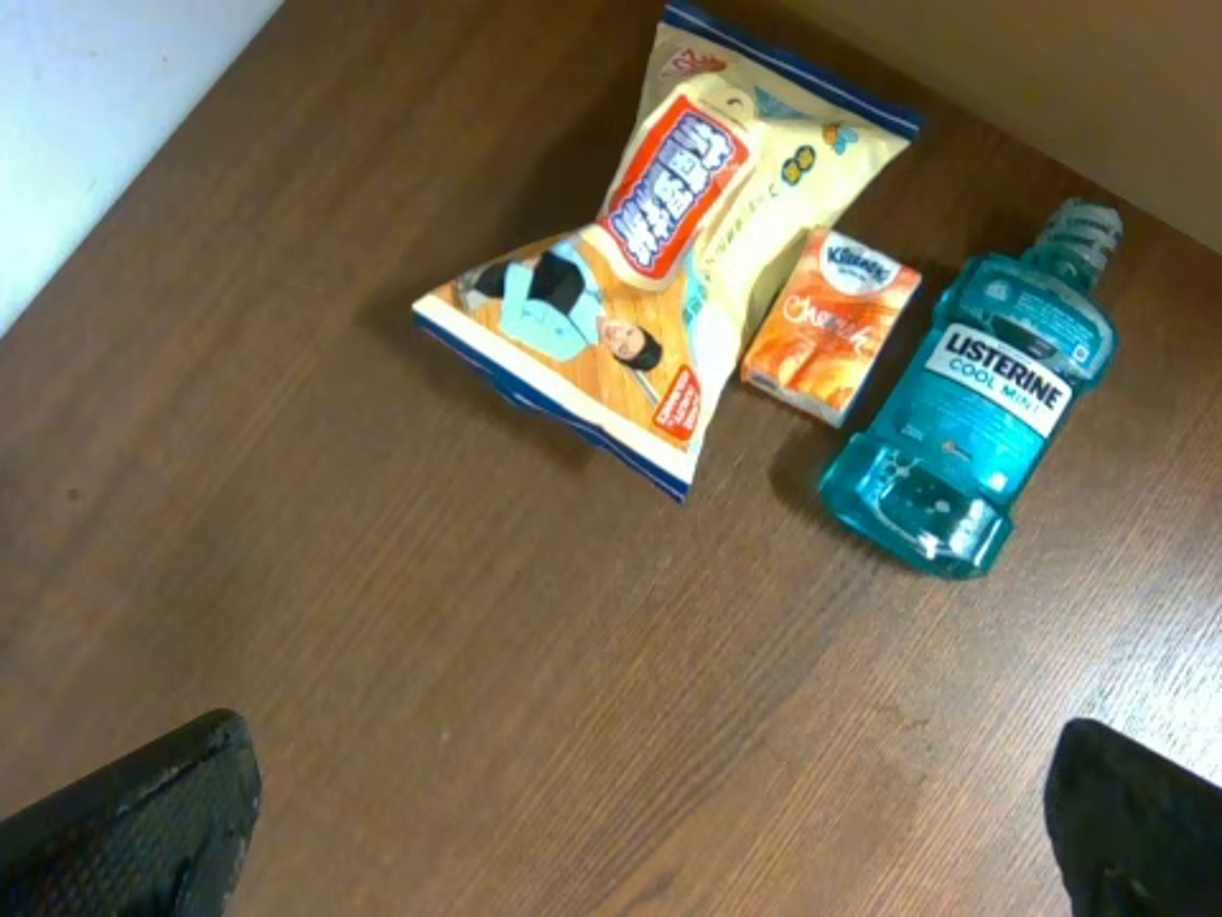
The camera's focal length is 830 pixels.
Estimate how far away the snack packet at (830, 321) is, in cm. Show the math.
Actual span ≈ 7.8 cm
Edge pixels: (788, 401), (870, 249)
Span in the image = √((870 − 788)² + (401 − 249)²) = 173 px
Distance = focal length × actual span / span in the image = 830 × 7.8 / 173 = 37.4 cm
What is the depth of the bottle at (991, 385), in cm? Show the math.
Actual span ≈ 17.6 cm
Edge pixels: (890, 548), (1103, 207)
Span in the image = √((1103 − 890)² + (548 − 207)²) = 402 px
Distance = focal length × actual span / span in the image = 830 × 17.6 / 402 = 36.3 cm
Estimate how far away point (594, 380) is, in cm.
32.6
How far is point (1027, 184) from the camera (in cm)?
40.3
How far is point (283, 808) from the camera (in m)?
0.37
